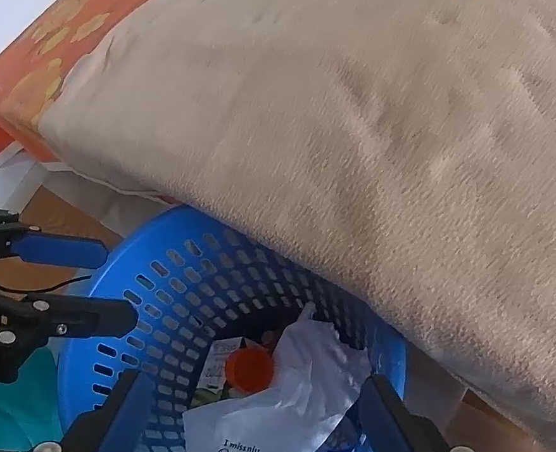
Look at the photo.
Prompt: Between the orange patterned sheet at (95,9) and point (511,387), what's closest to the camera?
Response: point (511,387)

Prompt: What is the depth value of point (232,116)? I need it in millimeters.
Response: 246 millimeters

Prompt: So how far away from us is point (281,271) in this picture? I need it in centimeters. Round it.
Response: 37 centimeters

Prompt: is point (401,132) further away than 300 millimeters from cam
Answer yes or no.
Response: no

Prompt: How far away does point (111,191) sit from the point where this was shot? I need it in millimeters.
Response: 731 millimeters

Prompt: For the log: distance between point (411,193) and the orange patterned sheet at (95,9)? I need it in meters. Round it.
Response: 0.56 meters

